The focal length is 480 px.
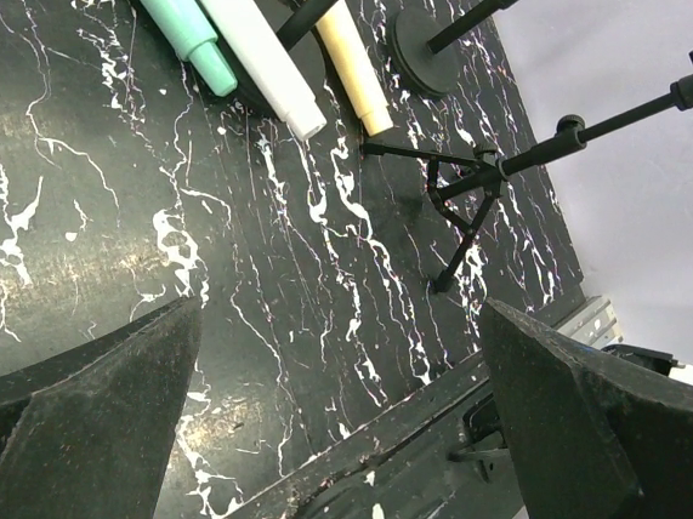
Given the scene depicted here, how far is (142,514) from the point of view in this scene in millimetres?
110

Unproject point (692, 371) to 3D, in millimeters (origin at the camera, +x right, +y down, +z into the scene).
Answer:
(302, 98, 411)

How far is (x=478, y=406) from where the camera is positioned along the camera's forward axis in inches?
18.82

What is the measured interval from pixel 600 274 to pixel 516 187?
0.681 feet

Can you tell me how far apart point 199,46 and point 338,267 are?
19.9 cm

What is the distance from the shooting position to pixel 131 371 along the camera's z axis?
4.05 inches

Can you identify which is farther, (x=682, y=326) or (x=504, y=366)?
(x=682, y=326)

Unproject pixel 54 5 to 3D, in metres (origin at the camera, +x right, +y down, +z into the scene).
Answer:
(-0.191, -0.166, 0.304)

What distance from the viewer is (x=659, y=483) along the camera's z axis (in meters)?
0.07

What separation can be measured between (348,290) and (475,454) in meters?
0.20

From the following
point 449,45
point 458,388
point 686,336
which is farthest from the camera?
point 686,336

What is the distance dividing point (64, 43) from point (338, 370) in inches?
11.80

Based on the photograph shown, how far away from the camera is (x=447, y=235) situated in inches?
20.05

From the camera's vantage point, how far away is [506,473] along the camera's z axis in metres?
0.48

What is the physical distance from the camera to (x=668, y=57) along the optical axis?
0.58 metres

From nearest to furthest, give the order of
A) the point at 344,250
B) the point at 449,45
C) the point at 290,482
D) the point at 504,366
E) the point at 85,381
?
the point at 85,381
the point at 504,366
the point at 290,482
the point at 344,250
the point at 449,45

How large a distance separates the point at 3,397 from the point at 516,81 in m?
0.75

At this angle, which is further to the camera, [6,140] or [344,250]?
[344,250]

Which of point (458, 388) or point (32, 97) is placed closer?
point (32, 97)

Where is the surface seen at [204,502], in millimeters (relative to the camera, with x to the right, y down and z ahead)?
(-89, 152, 296)

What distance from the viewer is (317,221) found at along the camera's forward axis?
15.84 inches

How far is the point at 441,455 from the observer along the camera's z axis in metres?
0.44

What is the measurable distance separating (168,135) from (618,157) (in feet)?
1.91
